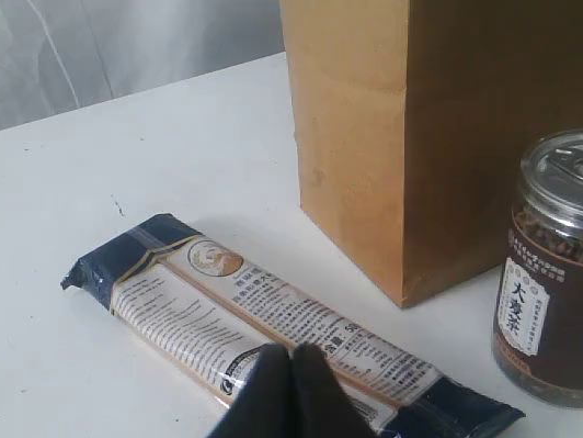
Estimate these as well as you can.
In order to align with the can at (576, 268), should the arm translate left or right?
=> Right
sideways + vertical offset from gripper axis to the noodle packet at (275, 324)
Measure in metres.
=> 0.01 m to the left; 0.08 m down
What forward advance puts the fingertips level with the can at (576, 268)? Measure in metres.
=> About 0.10 m
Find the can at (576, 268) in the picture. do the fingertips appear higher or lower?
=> Lower
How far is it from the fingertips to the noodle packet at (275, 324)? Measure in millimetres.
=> About 190 mm
